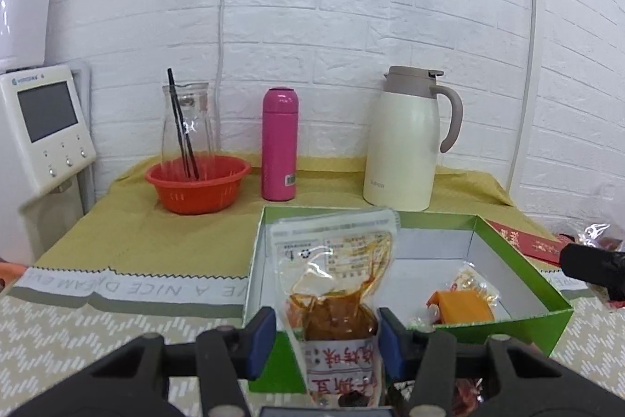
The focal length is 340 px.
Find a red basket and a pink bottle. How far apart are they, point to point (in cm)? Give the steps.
Red basket: pixel (192, 198), depth ≈ 50.1 cm
Pink bottle: pixel (281, 100), depth ≈ 54.5 cm
Gap across the image ≈ 21.4 cm
Depth gap = 54.5 - 50.1 = 4.4 cm
Distance = sqrt(gap across the image^2 + depth gap^2) = sqrt(21.4^2 + 4.4^2) = 21.8 cm
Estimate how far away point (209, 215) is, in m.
0.53
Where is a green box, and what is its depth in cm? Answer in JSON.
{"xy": [434, 246], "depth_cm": 43.9}
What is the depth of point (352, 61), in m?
0.61
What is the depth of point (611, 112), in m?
0.70
